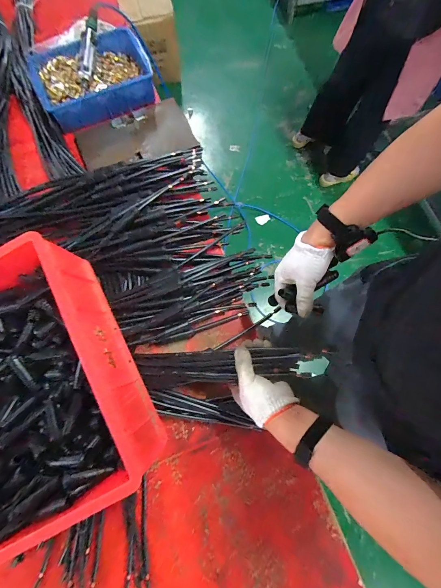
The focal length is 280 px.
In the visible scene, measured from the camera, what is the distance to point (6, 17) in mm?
967

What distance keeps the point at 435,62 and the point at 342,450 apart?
4.670ft

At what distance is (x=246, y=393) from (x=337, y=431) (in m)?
0.142

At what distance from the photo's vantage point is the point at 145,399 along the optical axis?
515 mm

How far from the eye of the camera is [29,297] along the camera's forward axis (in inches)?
18.89

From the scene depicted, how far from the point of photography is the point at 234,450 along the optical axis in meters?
0.577

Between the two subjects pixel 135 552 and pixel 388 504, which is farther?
pixel 135 552

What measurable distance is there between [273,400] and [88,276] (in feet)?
1.346

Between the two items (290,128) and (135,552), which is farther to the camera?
(290,128)

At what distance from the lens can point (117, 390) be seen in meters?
0.440

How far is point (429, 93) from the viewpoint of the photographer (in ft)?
3.847

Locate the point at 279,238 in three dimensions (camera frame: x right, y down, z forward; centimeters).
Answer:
(34.4, -32.3, 162.5)

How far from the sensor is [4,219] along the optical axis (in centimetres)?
65.1

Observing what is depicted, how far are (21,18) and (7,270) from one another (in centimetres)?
88.1

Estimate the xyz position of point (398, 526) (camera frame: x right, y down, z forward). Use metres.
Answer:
(0.189, 0.247, 0.300)

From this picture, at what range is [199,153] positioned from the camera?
31.04 inches

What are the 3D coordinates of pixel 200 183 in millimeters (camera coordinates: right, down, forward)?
(-52, -283, 720)

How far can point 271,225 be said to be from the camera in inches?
64.05

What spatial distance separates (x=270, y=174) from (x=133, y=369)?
1.577 meters

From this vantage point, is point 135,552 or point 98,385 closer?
point 98,385

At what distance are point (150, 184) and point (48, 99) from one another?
1.199 ft

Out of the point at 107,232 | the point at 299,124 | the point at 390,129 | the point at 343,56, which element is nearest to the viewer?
the point at 107,232

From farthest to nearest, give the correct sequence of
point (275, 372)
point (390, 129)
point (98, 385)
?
point (390, 129) > point (275, 372) > point (98, 385)
